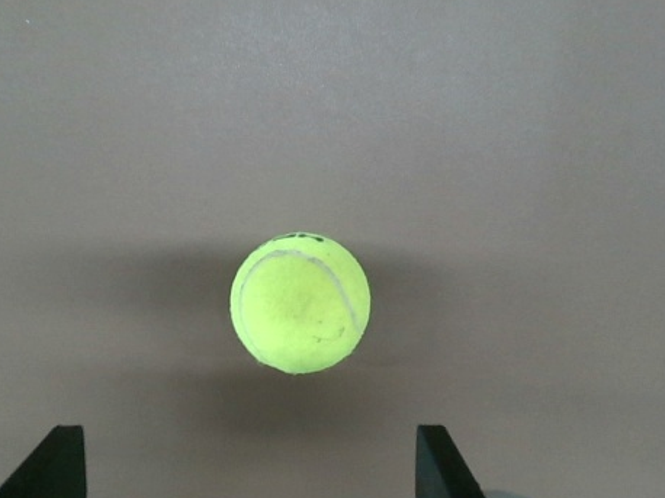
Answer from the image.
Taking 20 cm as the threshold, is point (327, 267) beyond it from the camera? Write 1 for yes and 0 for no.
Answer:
1
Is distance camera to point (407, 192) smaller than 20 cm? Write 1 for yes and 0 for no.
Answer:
0
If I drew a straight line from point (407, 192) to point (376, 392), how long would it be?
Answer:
Around 10.8 cm.
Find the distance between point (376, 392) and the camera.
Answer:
Around 30.8 cm.
